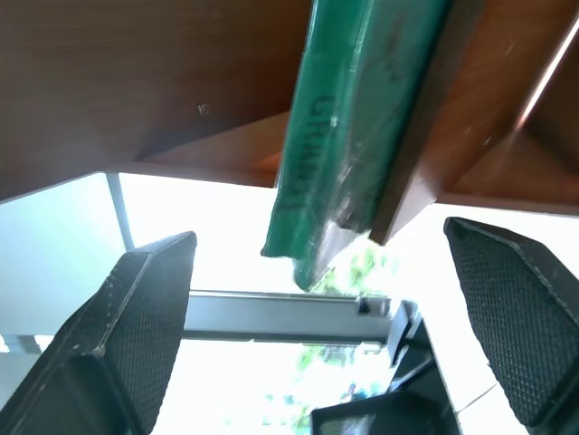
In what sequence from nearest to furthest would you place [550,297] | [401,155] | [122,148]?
[550,297] → [401,155] → [122,148]

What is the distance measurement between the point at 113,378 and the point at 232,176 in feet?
0.521

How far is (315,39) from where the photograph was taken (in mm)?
75

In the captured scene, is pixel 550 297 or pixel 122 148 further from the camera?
pixel 122 148

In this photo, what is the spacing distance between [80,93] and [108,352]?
5.60 inches

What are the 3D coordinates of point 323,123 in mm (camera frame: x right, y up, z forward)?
(8, 22, 82)

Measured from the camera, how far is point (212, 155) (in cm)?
22.0

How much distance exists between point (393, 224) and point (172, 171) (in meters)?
0.130

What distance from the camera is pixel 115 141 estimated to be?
185 millimetres

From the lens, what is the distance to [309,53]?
0.249 ft

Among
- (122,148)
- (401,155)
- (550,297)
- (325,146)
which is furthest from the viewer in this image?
(122,148)

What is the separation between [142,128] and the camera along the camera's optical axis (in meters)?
0.193

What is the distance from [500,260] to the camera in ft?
0.254

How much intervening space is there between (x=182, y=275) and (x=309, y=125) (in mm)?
50

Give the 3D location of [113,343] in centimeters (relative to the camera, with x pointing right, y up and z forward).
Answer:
(-3.0, -2.1, 6.1)

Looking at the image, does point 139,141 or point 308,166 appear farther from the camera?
point 139,141

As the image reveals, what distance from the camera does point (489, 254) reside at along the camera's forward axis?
0.267ft

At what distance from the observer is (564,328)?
0.060m

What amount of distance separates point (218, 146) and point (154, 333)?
17.1cm

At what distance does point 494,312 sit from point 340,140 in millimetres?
52

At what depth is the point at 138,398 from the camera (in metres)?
0.067

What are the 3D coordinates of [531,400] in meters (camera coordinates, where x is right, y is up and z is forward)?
(0.046, -0.035, 0.068)

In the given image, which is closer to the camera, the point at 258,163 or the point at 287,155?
the point at 287,155
